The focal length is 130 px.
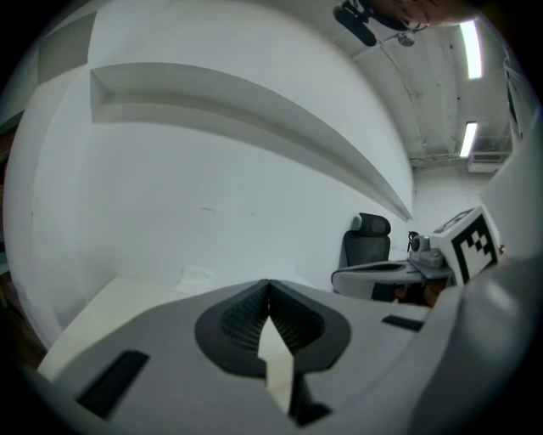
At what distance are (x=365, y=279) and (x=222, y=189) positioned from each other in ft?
1.51

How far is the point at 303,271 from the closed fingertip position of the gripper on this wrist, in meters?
0.61

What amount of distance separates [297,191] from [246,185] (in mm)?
248

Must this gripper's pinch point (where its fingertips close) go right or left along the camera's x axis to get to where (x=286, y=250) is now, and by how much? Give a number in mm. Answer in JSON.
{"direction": "right", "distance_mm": 60}

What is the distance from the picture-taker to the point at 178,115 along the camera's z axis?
0.33 meters

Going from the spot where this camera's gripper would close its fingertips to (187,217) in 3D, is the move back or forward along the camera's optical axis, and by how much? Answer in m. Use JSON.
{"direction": "forward", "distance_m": 0.278}

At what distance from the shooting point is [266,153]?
19.99 inches

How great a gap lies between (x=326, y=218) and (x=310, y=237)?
15.9cm

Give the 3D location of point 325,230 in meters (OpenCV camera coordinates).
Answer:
(0.313, 0.077, 0.713)

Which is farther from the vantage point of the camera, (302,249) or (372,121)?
(372,121)

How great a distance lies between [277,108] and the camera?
412mm

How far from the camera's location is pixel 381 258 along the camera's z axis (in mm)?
797

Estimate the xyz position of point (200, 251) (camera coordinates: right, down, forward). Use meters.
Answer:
(-0.255, 0.120, 0.416)

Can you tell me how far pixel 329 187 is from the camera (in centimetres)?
70.8

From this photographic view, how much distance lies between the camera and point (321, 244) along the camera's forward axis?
706 millimetres

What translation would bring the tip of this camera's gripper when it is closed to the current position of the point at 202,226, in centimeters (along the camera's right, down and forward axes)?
(-25.1, -2.2, 30.5)

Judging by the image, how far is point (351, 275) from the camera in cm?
12.7

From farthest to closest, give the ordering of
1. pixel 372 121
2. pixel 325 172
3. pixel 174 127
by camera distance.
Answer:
pixel 372 121, pixel 325 172, pixel 174 127

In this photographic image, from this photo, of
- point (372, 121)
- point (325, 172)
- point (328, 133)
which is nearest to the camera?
point (328, 133)

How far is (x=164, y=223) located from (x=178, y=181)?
0.484 ft

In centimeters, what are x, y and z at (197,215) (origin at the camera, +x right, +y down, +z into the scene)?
(-25.7, -0.7, 40.4)

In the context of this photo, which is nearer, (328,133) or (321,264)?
(328,133)

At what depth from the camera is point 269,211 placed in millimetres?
534

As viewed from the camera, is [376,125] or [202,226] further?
[376,125]

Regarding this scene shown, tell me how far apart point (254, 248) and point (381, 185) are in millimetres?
1327

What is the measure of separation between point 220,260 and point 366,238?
3.132 ft

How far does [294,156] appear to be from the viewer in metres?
0.58
